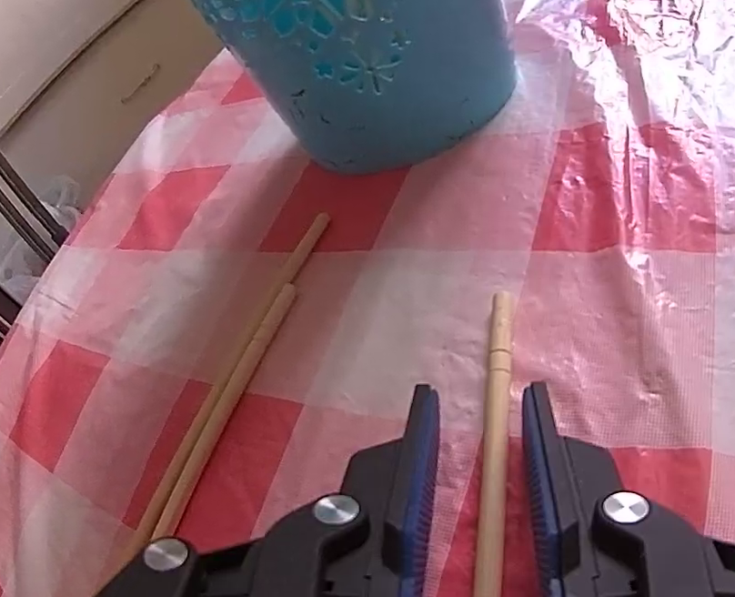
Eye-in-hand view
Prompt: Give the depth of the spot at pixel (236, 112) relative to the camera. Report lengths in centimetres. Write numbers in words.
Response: Thirty-one centimetres.

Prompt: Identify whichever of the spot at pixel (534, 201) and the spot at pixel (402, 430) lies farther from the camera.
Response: The spot at pixel (534, 201).

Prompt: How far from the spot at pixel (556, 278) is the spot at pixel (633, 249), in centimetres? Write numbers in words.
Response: Two centimetres.

